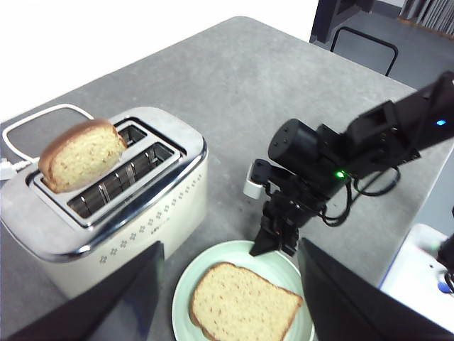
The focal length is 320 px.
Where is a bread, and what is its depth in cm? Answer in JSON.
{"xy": [86, 150], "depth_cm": 40.0}
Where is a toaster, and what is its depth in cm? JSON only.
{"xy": [81, 234], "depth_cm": 34.6}
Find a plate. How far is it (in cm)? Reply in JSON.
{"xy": [272, 266], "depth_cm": 53.4}
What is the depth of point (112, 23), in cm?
80.6
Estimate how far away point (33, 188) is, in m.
0.38
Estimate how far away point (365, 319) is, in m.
0.07
